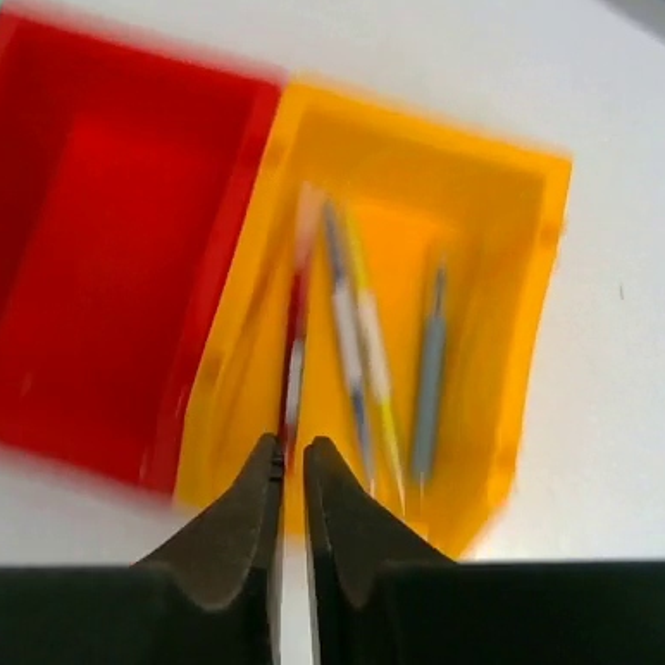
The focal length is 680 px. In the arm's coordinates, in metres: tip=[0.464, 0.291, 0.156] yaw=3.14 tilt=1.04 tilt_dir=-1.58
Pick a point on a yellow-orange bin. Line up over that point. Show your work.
Yellow-orange bin: pixel (435, 193)
Going straight down, the gripper lands at: (294, 470)
Gap right in the picture ≈ 0.066 m
Gap up in the picture ≈ 0.123 m
Picture right, in the arm's axes = (cos(yaw), sin(yaw)) = (cos(3.14), sin(3.14)) = (-1.000, 0.002)
Picture up, in the arm's axes = (-sin(yaw), cos(yaw)) = (-0.002, -1.000)
Move = gap right × picture right + gap up × picture up = 0.066 × (-1.000, 0.002) + 0.123 × (-0.002, -1.000) = (-0.066, -0.123) m
Target = tip + move = (0.464, 0.291) + (-0.066, -0.123) = (0.398, 0.168) m
Distance to move = √((-0.066)² + (-0.123)²) = 0.140 m
Lined up already (within 0.02 m)? 0.140 ≥ 0.02, so no
